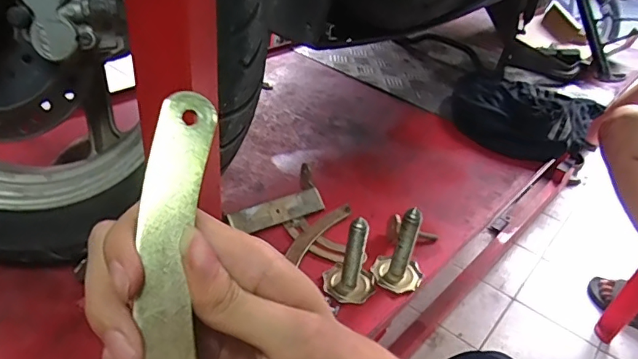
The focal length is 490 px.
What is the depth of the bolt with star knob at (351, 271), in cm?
50.3
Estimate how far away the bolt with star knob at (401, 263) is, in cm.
51.9
